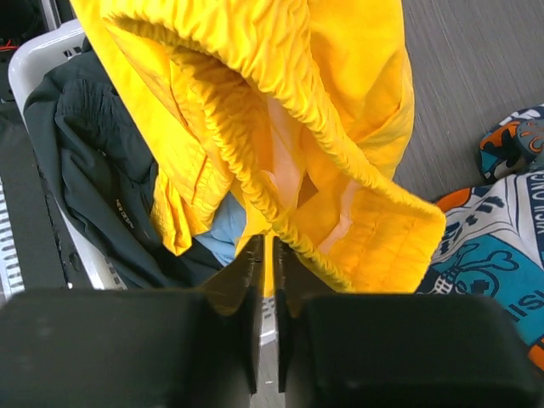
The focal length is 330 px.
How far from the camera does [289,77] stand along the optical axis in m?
0.099

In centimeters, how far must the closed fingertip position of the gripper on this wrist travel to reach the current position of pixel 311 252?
2.4

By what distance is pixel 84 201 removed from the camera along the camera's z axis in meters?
0.287

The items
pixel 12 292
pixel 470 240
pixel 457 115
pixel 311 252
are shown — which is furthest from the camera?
pixel 457 115

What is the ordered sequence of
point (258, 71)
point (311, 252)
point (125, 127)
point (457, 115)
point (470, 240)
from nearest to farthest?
point (258, 71) < point (311, 252) < point (470, 240) < point (125, 127) < point (457, 115)

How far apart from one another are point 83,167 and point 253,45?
10.15 inches

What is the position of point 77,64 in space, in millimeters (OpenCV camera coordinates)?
(-194, -138, 326)

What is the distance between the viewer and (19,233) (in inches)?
15.21

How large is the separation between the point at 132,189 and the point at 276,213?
0.853 feet

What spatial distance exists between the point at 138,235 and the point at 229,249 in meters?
0.097

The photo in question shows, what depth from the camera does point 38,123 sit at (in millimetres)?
293

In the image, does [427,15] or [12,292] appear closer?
[12,292]

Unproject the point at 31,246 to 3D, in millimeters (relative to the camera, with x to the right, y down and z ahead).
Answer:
(-284, 51, 386)

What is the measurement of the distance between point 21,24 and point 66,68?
0.133m

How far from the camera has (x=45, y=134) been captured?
0.949 feet

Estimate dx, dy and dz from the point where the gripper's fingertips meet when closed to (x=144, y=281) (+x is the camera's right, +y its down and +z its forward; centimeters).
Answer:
(-12.0, 5.7, 16.8)

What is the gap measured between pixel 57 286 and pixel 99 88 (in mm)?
235

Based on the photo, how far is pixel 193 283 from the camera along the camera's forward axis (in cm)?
37.2

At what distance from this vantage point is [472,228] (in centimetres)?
29.2

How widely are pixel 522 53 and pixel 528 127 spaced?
21.9 centimetres

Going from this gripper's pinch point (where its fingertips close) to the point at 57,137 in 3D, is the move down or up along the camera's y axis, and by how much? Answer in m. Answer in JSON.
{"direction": "up", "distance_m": 0.076}

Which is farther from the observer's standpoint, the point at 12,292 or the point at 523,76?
the point at 523,76

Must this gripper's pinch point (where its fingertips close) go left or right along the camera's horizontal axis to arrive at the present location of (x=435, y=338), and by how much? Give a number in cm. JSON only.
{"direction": "right", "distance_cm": 1.8}

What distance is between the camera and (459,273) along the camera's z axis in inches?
9.78

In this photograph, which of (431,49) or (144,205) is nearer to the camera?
(144,205)

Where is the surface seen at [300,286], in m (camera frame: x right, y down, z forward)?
(0.007, 0.022, 0.088)

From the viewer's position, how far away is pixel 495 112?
0.477m
